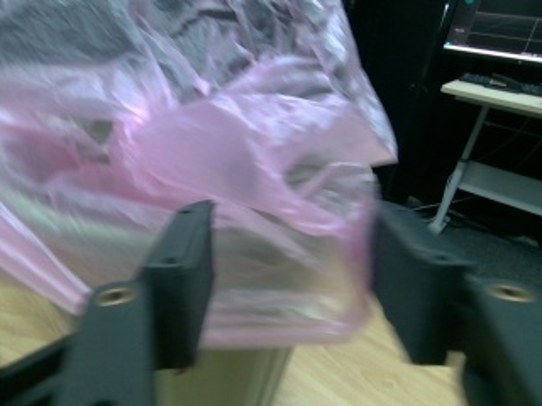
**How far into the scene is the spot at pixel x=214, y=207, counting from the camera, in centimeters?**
Approx. 10.6 cm

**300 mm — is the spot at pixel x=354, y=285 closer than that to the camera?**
Yes

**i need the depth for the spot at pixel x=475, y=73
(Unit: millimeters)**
Approx. 1549 mm

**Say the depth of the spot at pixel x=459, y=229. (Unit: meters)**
Approx. 1.920 m

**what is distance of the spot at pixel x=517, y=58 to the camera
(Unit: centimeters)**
Approx. 146.2 cm

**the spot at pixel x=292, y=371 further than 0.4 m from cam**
No

